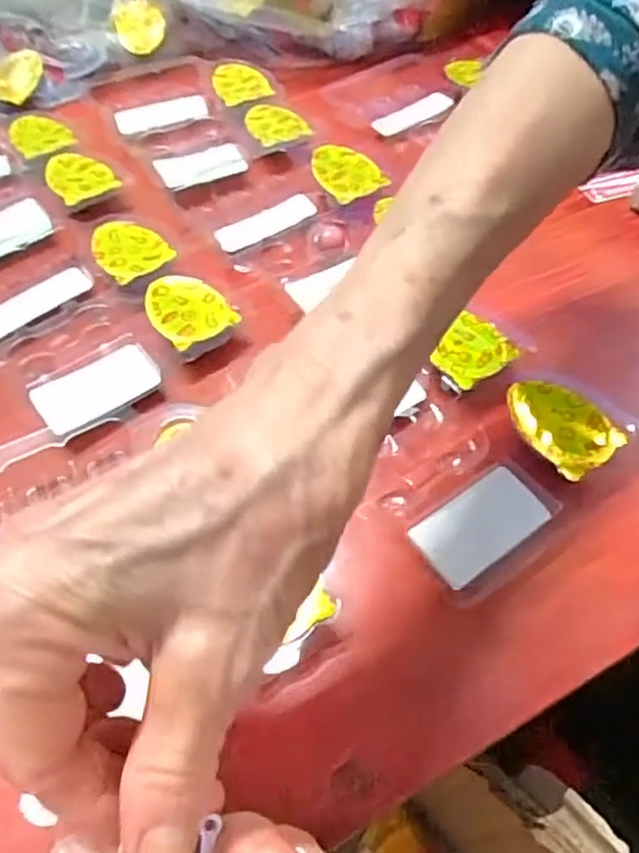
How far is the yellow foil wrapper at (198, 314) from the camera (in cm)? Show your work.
Edges: (159, 278), (213, 339)
Actual size ≈ 4.4 cm
Size in pixels = √((213 − 159)² + (339 − 278)²) = 81 px
Focal length ≈ 650 px
Distance from the camera = focal length × actual size ÷ size in pixels = 650 × 4.4 ÷ 81 = 35.3 cm
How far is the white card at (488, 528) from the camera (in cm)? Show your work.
Edges: (429, 565), (529, 487)
Actual size ≈ 5.1 cm
Size in pixels = √((529 − 429)² + (565 − 487)²) = 127 px
Distance from the camera = focal length × actual size ÷ size in pixels = 650 × 5.1 ÷ 127 = 26.1 cm
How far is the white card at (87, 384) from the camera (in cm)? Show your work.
Edges: (39, 416), (154, 363)
Actual size ≈ 6.2 cm
Size in pixels = √((154 − 39)² + (416 − 363)²) = 127 px
Distance from the camera = focal length × actual size ÷ size in pixels = 650 × 6.2 ÷ 127 = 31.7 cm
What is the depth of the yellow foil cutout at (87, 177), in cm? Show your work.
Edges: (45, 181), (121, 181)
Actual size ≈ 4.9 cm
Size in pixels = 121 − 45 = 76 px
Distance from the camera = focal length × actual size ÷ size in pixels = 650 × 4.9 ÷ 76 = 41.9 cm
